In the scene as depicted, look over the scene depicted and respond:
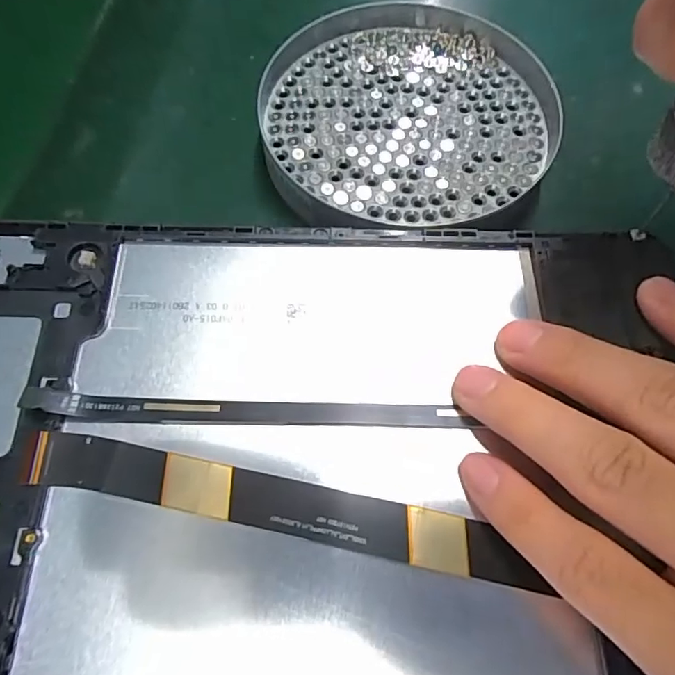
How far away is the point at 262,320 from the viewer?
6.32 inches

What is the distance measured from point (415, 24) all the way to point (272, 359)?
17.0 centimetres

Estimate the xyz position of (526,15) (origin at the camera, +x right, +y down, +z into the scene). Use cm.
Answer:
(9.3, -15.8, 26.2)

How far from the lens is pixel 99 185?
20.5cm

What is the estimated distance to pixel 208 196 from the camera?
206 mm

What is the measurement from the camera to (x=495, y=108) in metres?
0.215

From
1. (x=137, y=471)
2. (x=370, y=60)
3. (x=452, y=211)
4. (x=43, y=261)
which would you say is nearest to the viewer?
(x=137, y=471)

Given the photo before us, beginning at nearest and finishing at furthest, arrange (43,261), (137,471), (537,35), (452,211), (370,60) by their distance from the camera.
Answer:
(137,471), (43,261), (452,211), (370,60), (537,35)

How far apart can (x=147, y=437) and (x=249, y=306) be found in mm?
48

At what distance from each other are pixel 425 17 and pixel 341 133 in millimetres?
70

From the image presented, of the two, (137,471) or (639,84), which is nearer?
(137,471)

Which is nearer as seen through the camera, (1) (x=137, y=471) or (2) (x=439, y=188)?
(1) (x=137, y=471)

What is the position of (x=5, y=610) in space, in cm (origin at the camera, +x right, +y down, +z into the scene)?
(-7.8, 6.4, 12.3)

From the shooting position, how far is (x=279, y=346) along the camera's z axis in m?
0.158

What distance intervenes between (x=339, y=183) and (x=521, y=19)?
0.147 metres

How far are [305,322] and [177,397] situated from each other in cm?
4.4

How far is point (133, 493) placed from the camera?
0.136m

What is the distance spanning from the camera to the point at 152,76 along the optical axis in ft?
0.749

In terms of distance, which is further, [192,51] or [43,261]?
[192,51]

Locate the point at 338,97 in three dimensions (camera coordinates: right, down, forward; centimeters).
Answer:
(0.0, -9.8, 21.6)

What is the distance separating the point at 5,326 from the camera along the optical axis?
15.3 centimetres

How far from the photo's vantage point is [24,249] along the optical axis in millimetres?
162
